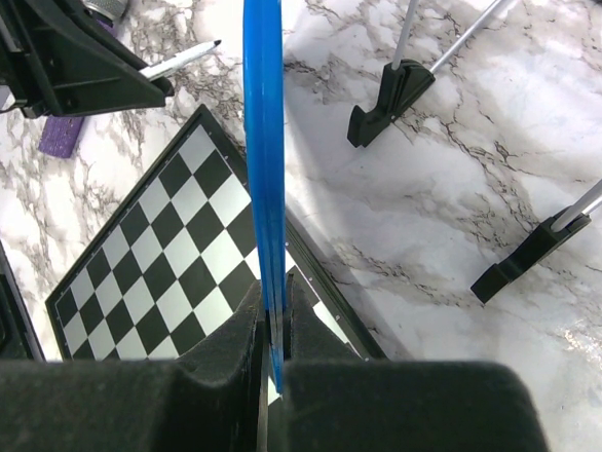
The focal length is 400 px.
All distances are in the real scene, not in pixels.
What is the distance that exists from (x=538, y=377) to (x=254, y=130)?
0.253 meters

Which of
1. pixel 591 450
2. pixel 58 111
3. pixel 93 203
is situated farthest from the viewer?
pixel 93 203

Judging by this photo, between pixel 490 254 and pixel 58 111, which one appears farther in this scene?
pixel 58 111

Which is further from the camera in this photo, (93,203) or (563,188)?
(93,203)

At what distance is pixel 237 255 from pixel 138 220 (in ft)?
0.461

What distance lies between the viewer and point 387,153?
31.3 cm

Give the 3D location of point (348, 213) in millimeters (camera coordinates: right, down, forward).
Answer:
(38, -10, 321)

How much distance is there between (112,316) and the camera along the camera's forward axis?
0.414 metres

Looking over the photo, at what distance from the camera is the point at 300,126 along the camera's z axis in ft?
1.176

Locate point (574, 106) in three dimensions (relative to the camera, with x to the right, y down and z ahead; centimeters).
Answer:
(17.3, -7.5, 25.5)

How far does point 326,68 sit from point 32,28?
0.725 feet

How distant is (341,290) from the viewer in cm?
31.3

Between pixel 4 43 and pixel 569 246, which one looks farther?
pixel 4 43

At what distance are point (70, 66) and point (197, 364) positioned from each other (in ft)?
0.996

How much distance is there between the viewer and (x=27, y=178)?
0.597 meters

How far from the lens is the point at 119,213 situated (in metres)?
0.433

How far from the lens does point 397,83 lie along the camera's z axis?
0.923 ft

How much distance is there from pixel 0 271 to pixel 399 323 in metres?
0.601

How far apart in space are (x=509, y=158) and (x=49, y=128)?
1.750ft

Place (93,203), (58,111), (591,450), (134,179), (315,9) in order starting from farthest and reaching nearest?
(93,203), (134,179), (315,9), (58,111), (591,450)

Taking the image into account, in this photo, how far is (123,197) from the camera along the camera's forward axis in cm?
46.9

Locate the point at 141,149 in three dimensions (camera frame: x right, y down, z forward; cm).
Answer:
(-18.6, -8.9, 46.7)

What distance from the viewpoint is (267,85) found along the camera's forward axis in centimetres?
6.9
